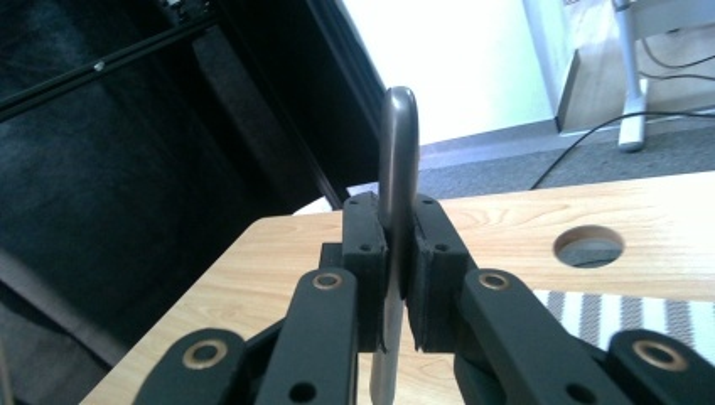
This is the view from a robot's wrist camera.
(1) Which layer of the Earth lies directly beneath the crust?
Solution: The mantle lies directly beneath the Earth's crust.
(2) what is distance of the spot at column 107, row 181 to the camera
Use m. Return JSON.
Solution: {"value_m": 1.13}
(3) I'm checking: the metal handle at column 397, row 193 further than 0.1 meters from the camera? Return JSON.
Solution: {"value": false}
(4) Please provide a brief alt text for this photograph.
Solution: A black robotic gripper clasps a smooth metal object upright above a light wooden table.
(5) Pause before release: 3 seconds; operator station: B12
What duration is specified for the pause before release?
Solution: The pause before release is specified as 3 seconds.
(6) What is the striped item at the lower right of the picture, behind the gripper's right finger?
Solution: A grey and white striped cloth or mat
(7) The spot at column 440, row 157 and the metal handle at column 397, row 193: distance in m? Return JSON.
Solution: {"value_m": 1.94}
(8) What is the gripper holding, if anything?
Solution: A slender, shiny metal object
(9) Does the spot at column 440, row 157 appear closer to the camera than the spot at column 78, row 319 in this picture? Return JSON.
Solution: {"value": false}
